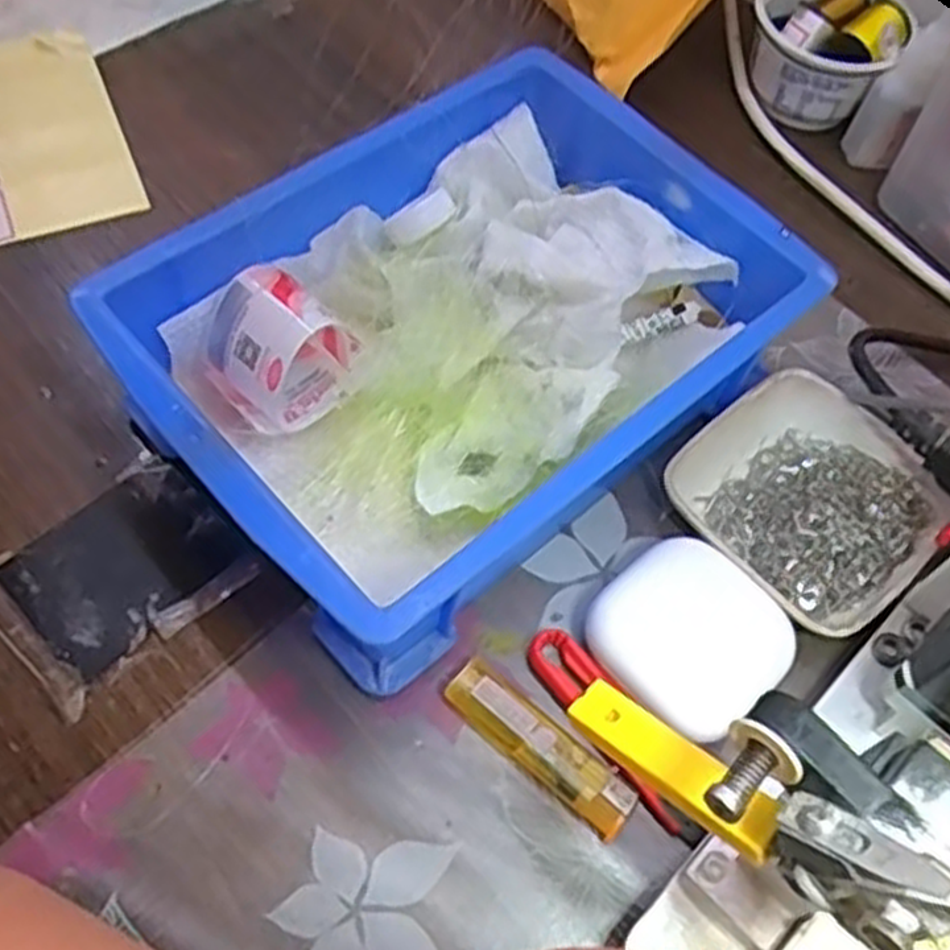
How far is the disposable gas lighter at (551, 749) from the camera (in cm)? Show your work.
Endpoints: (454, 675), (626, 821)
True size: about 8.1 cm
Size in the image = sqrt((626 - 454)^2 + (821 - 675)^2) = 226 px
Focal length: about 990 px
Distance from the camera = focal length * true size / size in the image = 990 * 8.1 / 226 = 35.5 cm
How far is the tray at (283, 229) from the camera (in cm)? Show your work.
Endpoints: (220, 506), (652, 122)
True size: about 23.3 cm
Size in the image = sqrt((652 - 220)^2 + (506 - 122)^2) = 578 px
Distance from the camera = focal length * true size / size in the image = 990 * 23.3 / 578 = 39.9 cm
